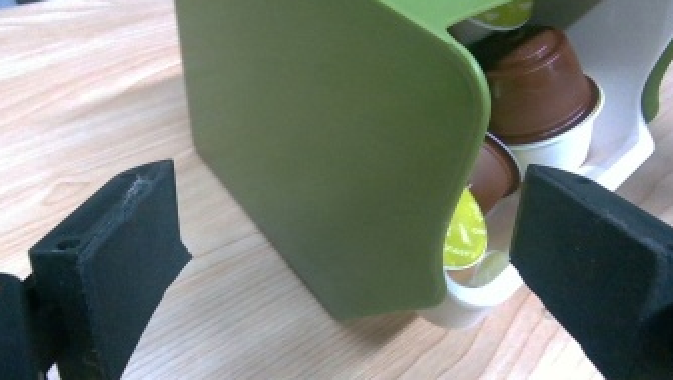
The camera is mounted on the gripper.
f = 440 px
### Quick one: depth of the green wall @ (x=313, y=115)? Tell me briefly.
0.124 meters or so.

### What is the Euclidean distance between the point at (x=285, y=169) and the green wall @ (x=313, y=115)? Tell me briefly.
0.033 meters or so.

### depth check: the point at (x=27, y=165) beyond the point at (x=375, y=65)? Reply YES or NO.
YES

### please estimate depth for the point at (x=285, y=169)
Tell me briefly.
Depth: 0.152 meters.

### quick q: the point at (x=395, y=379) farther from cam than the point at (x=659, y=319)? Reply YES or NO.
YES

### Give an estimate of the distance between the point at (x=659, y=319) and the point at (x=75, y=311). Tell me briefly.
roughly 0.088 meters

